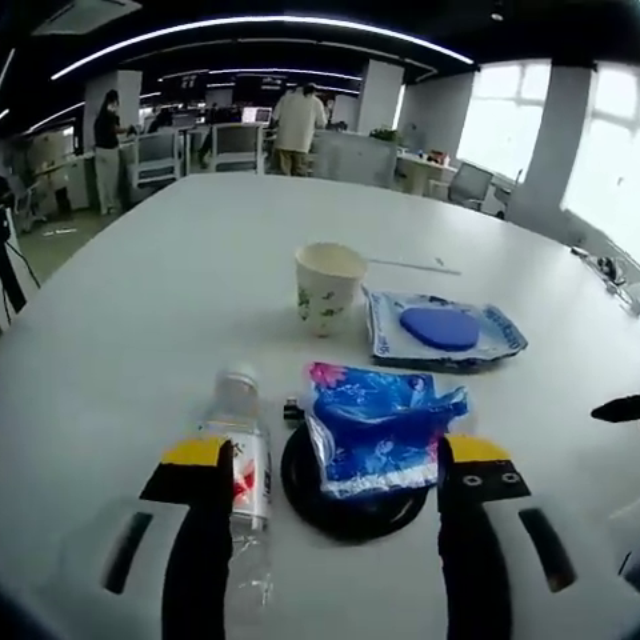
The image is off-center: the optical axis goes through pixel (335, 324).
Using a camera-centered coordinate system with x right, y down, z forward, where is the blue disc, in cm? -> (13.3, 1.5, 31.9)
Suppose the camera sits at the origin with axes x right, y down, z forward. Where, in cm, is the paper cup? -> (-1.6, -1.3, 26.8)
